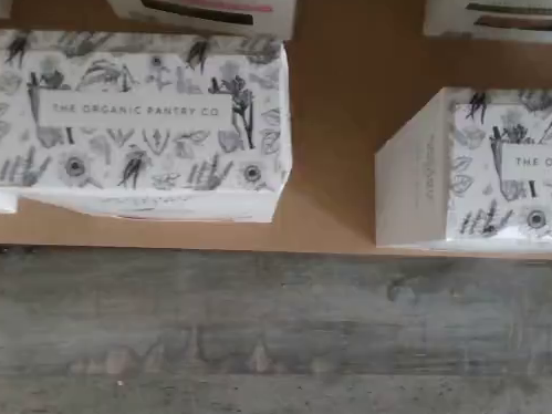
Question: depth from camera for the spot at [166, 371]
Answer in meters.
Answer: 0.507m

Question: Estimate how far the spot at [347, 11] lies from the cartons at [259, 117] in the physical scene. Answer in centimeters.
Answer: 22.8cm

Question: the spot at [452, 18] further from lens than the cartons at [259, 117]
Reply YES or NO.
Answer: YES

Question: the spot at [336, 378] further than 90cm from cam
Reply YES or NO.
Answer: NO

